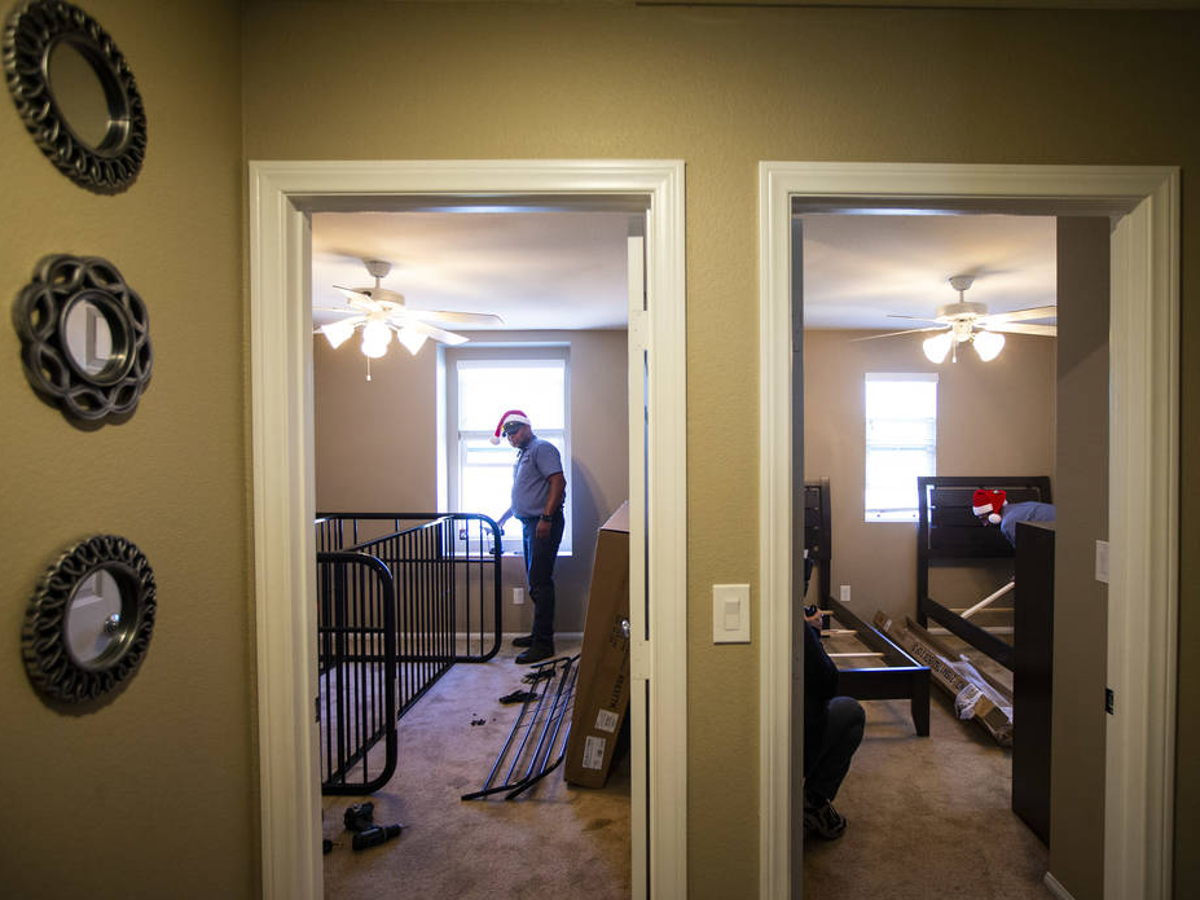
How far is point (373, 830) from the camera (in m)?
2.486
